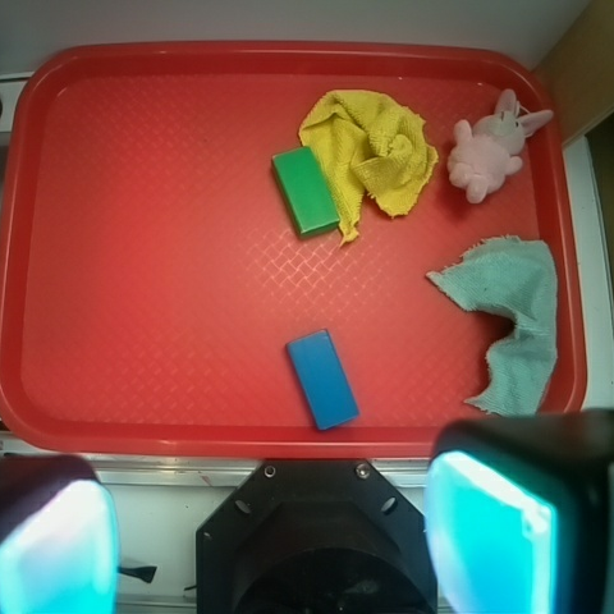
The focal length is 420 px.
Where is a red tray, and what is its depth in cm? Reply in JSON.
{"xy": [143, 321], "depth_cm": 28.4}
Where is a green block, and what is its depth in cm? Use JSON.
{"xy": [305, 191], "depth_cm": 28.7}
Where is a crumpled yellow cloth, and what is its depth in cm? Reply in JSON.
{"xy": [375, 150], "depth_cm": 27.9}
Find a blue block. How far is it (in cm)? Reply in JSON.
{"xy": [321, 379], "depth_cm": 27.2}
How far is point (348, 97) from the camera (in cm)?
29.4
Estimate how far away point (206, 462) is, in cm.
27.6
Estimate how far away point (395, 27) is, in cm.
29.4
